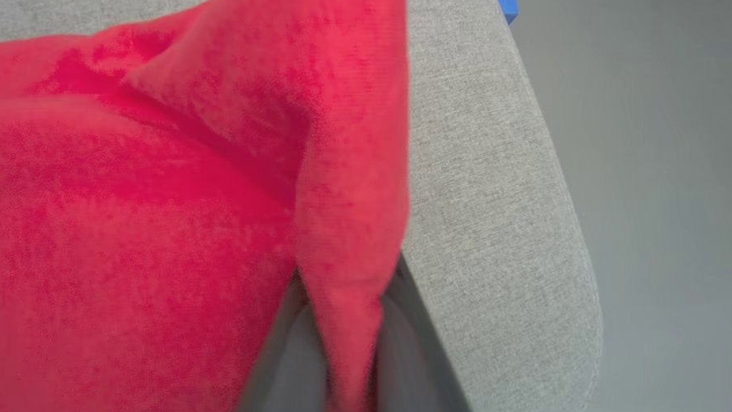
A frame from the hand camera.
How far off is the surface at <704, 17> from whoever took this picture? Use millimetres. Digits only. 802
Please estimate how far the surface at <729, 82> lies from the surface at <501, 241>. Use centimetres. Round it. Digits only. 91
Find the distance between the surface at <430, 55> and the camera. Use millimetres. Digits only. 203
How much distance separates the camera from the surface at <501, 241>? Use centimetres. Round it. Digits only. 20
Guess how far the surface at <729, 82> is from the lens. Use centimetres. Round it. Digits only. 79
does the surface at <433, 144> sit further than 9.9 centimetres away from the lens yes
